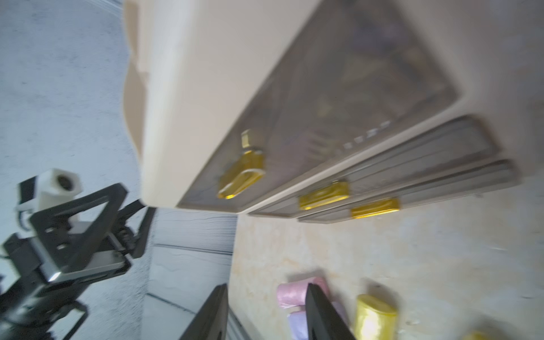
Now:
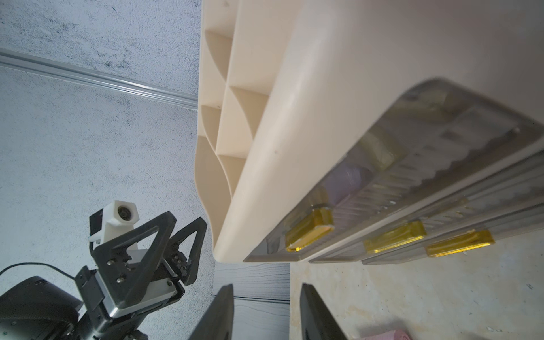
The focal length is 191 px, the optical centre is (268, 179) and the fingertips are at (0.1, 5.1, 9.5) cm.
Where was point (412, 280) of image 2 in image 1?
[336, 237]
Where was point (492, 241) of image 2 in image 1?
[399, 208]
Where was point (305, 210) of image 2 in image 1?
[236, 152]
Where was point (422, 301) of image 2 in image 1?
[340, 254]
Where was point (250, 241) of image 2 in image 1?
[180, 182]
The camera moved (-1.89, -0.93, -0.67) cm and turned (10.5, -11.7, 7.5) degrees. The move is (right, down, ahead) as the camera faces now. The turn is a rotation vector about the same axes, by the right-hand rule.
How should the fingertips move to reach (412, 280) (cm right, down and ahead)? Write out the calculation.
Match in image 1: (336, 237)
Lens distortion: small
Without the rotation = (336, 237) rotated by (-10.5, 11.7, -7.5) degrees = (403, 273)
Disparity in x = 403 - 412 = -9 px, too small to triangulate
Depth ≈ 25.3 cm
Right of the camera ≈ 19.1 cm
Down from the camera ≈ 12.4 cm
Offset = (right, down, depth) - fingertips = (19.1, 12.4, 25.3) - (0.1, 5.1, 9.5) = (19.0, 7.3, 15.8) cm
Between the fingers? no
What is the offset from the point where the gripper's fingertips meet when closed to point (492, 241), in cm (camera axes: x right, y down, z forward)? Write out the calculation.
Match in image 1: (399, 208)
Lens distortion: small, but non-square pixels can throw off triangulation
Depth ≈ 14.8 cm
Right of the camera ≈ 17.5 cm
Down from the camera ≈ 4.4 cm
Offset = (right, down, depth) - fingertips = (17.5, 4.4, 14.8) - (0.1, 5.1, 9.5) = (17.4, -0.7, 5.3) cm
Between the fingers? no
